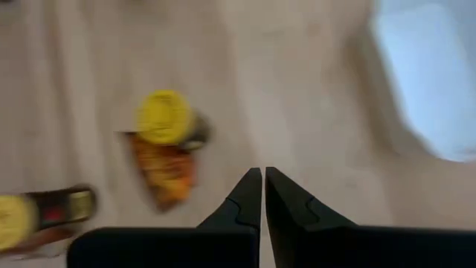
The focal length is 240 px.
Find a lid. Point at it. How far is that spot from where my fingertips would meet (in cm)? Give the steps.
Where the fingertips would meet: at (262, 176), depth ≈ 10.9 cm
Lid: at (166, 120), depth ≈ 20.6 cm
Forward = object depth − fingertip depth = 20.6 − 10.9 = 9.7 cm
Right of the fingertips ≈ -7.3 cm
Down from the fingertips ≈ -3.1 cm
Total distance = √(forward² + right² + down²) = √(9.7² + (-7.3)² + (-3.1)²) = 12.5 cm
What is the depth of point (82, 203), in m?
0.285
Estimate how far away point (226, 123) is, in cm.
31.1
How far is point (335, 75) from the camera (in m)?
0.307
